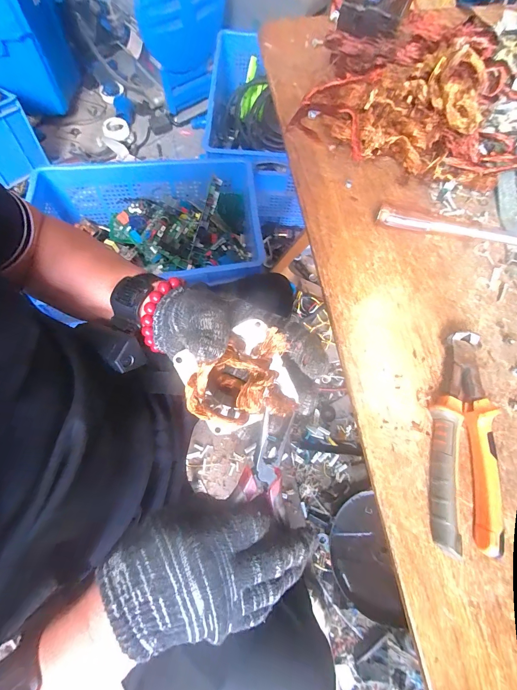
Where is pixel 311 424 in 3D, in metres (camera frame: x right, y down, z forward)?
(0.170, 0.261, 0.986)

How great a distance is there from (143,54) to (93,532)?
161.2 cm

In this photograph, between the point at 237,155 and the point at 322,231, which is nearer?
the point at 322,231

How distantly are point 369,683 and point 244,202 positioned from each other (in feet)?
4.552

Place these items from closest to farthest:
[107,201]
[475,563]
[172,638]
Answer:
[172,638]
[475,563]
[107,201]

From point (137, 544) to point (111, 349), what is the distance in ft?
0.543

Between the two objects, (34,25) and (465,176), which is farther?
(34,25)

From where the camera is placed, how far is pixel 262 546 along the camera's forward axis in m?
0.230

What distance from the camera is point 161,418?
0.403m

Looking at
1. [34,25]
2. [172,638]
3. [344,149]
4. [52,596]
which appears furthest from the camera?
[34,25]

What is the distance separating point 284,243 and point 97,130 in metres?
0.981

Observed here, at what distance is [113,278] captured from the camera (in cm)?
30.5

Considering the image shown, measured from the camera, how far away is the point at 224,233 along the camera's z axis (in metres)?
0.929

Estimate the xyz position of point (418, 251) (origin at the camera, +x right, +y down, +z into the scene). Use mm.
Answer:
(191, -111, 370)

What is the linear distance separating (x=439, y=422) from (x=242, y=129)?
1220mm

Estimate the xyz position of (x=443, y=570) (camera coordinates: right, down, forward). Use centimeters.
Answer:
(15.6, 19.1, 25.4)

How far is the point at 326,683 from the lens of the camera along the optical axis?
375 millimetres

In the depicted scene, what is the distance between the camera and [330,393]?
3.456 ft

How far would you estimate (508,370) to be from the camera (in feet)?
1.044

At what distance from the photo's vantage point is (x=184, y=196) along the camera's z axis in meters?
0.948

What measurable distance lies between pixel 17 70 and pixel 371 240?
1.566m

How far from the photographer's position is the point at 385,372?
0.319 m

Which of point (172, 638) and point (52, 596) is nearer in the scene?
point (172, 638)
